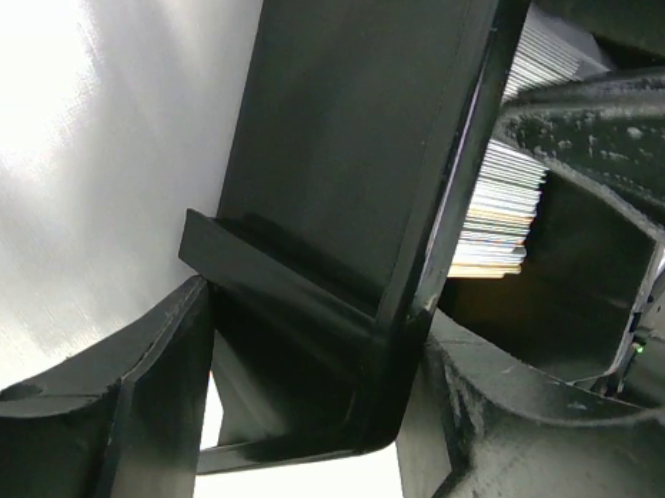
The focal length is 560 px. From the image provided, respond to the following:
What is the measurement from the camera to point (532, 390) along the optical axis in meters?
0.077

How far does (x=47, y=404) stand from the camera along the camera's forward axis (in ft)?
0.207

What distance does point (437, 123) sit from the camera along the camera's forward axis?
9.0cm

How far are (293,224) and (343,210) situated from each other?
0.016 metres

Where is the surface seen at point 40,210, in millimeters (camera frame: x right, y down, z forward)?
(-66, -9, 122)

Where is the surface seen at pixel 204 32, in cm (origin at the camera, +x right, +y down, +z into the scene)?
(-3.2, -5.4, 13.4)

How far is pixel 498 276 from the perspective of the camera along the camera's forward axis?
184 millimetres

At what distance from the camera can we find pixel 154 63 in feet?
0.420

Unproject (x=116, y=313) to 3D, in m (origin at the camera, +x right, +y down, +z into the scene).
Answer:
(-0.057, 0.017, 0.144)

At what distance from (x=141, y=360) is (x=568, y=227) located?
0.478 ft

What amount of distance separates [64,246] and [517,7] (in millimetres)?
108

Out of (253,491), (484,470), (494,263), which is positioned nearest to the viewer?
(484,470)

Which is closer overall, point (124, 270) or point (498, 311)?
point (124, 270)

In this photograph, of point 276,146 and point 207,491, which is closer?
point 276,146

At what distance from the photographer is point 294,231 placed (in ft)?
0.395

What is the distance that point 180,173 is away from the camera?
14.3cm

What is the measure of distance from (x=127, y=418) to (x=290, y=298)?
0.155 feet

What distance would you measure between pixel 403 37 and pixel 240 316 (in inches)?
2.83

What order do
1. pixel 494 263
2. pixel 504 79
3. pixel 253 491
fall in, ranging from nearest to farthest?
pixel 504 79, pixel 494 263, pixel 253 491

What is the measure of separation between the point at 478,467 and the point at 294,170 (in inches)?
2.83

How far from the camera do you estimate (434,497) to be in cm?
9.3

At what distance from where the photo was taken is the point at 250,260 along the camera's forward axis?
125 mm
